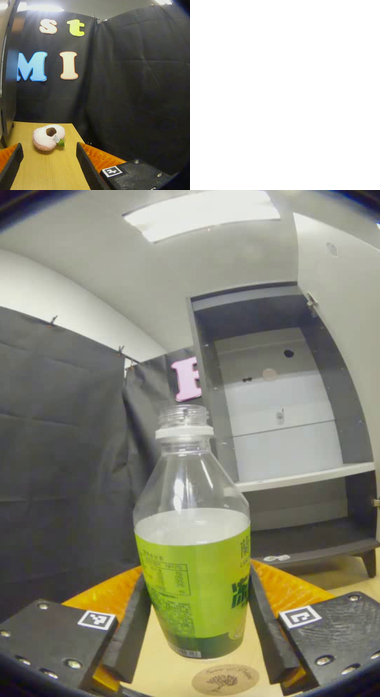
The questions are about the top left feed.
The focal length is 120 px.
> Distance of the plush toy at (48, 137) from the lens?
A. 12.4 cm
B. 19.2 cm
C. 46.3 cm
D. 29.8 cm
C
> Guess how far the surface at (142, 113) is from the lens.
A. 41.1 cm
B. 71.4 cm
B
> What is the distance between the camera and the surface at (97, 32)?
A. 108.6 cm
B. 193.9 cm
A
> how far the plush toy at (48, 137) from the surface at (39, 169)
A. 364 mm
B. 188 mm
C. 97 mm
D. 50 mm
B
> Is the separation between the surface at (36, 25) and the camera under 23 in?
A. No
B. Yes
A
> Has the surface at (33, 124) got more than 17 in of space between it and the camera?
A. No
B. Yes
B
